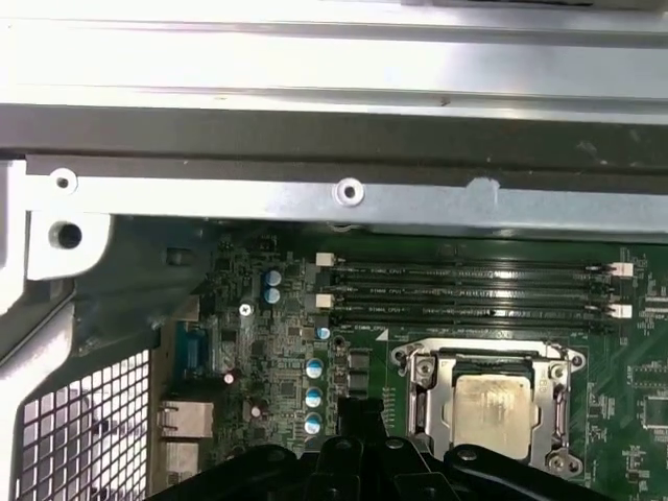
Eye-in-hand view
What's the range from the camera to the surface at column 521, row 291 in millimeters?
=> 217 mm
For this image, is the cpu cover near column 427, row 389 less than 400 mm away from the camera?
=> Yes
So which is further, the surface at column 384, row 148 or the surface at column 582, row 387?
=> The surface at column 582, row 387
